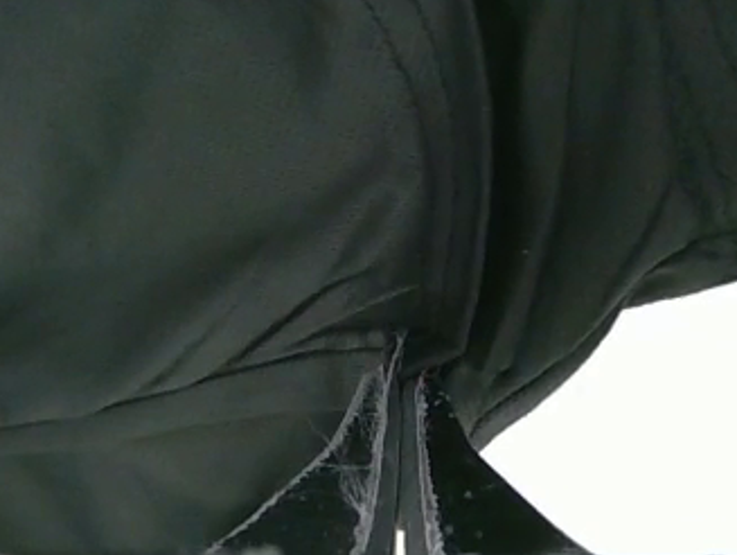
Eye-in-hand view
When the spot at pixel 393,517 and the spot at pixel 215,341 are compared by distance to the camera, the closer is the spot at pixel 393,517.
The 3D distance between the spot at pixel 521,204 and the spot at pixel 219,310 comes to 6cm.
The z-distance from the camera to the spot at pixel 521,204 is 15cm.
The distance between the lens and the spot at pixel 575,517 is 18cm.
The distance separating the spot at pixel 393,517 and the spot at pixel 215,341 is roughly 10cm.
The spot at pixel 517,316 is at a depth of 16cm.
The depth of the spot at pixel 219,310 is 18cm.
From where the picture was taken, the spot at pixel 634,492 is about 17cm away.
